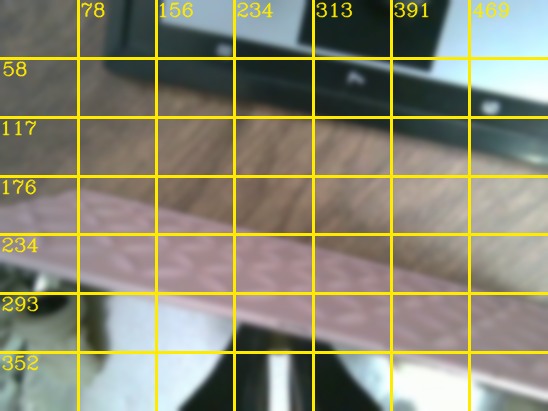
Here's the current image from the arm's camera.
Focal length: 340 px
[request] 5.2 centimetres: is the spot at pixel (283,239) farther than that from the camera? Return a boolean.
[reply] true
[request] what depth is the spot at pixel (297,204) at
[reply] 10.1 centimetres.
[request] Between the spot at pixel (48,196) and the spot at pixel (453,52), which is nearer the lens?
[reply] The spot at pixel (453,52) is the nearer one.
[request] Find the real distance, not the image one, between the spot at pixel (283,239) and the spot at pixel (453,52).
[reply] The distance is about 6.5 centimetres.
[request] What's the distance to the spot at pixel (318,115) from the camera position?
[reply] Maybe 8.2 centimetres.
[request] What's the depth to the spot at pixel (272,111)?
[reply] Depth: 9.7 centimetres.
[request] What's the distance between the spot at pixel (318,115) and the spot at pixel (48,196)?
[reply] Best guess: 8.8 centimetres.
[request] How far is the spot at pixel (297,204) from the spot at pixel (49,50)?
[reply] roughly 8.6 centimetres
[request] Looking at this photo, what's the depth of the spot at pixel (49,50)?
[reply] Maybe 9.8 centimetres.
